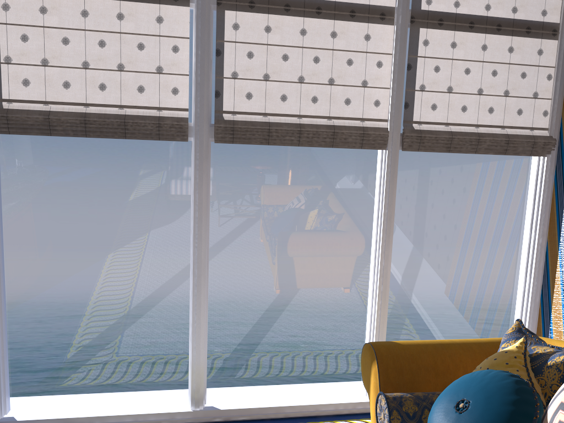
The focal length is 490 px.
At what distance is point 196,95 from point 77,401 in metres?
4.10

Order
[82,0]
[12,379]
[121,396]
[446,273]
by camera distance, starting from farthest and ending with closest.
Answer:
[446,273] → [12,379] → [121,396] → [82,0]

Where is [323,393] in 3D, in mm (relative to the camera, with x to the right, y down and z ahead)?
(601, 3413, 9430)

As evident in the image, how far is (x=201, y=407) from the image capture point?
392 cm

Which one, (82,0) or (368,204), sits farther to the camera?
(368,204)

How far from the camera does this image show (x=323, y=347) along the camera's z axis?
26.2m

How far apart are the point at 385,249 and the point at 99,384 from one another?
75.6ft

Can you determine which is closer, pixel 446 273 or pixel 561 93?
pixel 561 93

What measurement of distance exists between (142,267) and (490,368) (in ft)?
76.3

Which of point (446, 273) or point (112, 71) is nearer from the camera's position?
point (112, 71)

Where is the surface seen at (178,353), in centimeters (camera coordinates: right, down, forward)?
(-566, 683, 2431)

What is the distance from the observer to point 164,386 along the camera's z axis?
79.6ft

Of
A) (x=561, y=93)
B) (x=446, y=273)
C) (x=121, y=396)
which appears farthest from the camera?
(x=446, y=273)

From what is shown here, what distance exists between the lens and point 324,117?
3773 millimetres

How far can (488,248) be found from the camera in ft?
88.9

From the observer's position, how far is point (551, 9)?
157 inches

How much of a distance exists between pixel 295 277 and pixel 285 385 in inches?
668

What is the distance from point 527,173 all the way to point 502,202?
6.93ft

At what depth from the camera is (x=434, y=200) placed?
27312 mm

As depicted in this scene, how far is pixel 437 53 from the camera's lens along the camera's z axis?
3.86 m

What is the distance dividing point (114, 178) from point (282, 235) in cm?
895

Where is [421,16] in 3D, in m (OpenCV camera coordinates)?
(1.00, -1.56, 3.80)

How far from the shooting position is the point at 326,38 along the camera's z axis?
3.69m
